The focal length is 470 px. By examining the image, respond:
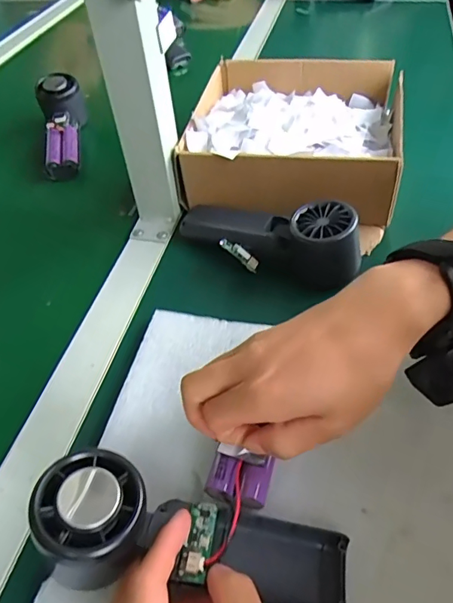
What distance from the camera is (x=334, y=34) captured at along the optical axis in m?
0.913

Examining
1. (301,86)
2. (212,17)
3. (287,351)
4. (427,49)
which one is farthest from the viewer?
(212,17)

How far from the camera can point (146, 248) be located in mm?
451

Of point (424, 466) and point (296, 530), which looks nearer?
point (296, 530)

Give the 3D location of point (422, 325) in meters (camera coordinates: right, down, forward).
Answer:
(0.103, 0.012, 0.249)

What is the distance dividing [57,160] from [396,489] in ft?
1.577

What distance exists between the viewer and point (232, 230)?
426mm

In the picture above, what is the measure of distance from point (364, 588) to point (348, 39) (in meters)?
0.950

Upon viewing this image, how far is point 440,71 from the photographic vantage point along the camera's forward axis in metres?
0.780

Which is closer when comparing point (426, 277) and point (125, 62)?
point (426, 277)

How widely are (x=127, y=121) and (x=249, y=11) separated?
0.785 meters

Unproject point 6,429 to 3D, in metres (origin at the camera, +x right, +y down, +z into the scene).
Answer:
(-0.304, 0.177, 0.652)

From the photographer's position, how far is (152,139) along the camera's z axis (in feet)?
1.363

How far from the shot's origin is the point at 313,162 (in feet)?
1.343

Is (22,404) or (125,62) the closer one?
(125,62)

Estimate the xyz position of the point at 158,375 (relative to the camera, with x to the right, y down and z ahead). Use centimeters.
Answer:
(-4.9, 5.4, 34.3)

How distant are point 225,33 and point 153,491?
3.294 feet

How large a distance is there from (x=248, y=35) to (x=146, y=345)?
2.949 feet

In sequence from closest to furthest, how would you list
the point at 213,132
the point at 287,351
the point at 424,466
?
the point at 287,351, the point at 424,466, the point at 213,132

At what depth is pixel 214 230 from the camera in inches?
17.24

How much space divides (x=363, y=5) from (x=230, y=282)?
759 mm

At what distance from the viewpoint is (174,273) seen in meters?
0.449

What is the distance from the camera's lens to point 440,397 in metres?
0.275
